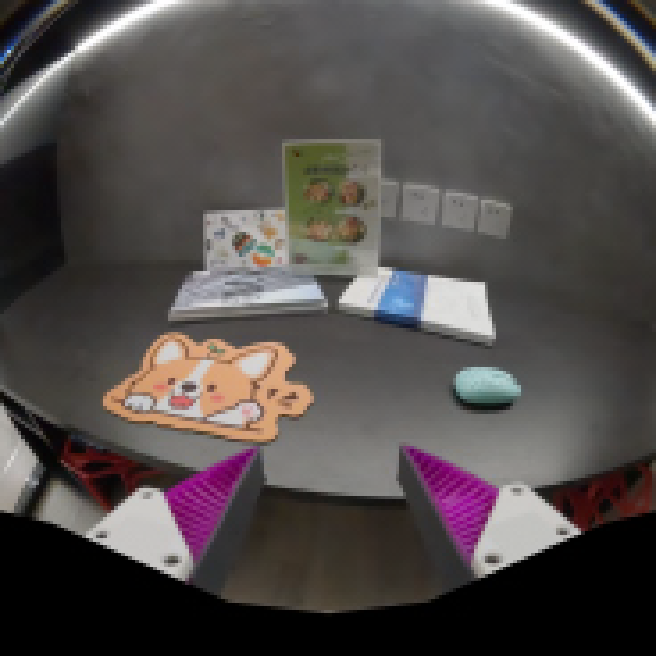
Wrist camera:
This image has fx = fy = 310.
Tell me the distance from the camera to the orange corgi-shaped mouse mat seen at [212, 383]. No need to be exact. Don't use digits.
=> Thirty-nine centimetres
Tell me the distance from the camera to the small pale green mouse seen at [490, 386]. No need to be exact. Don't use digits.
=> Thirty-seven centimetres
Tell me the distance from the camera to the dark table seen at [340, 415]. No need to be exact. Don't use digits.
=> Thirty-six centimetres
Tell me the distance from the camera to pixel [190, 465]. No need to be exact. Don't use digits.
=> Twenty-eight centimetres
Tell me the distance from the camera to pixel [126, 276]. No need to be exact. Don't use digits.
=> Seventy-two centimetres
Tell me the distance from the camera to pixel [94, 369]. No need to be exact. Don't use digits.
=> Thirty-nine centimetres
I want to know how far the grey booklet seen at [251, 294] is from the camera. No need to be exact. Don't use digits.
=> Sixty-one centimetres
How far into the scene is pixel [297, 69], counting from the camera? No need to be exact. Don't use digits.
=> Fifty-four centimetres
